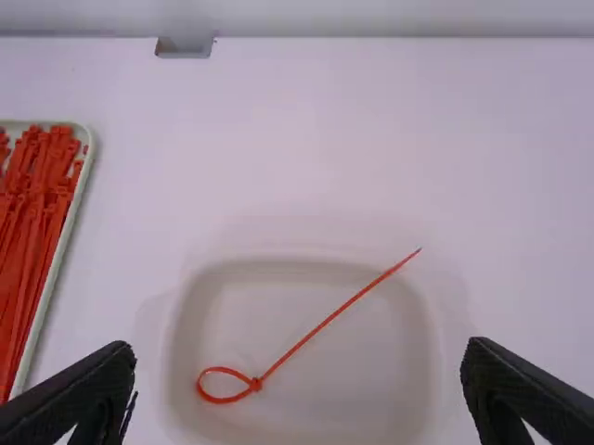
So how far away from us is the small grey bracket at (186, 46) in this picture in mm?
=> 415
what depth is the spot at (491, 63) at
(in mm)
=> 380
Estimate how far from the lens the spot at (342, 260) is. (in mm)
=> 276
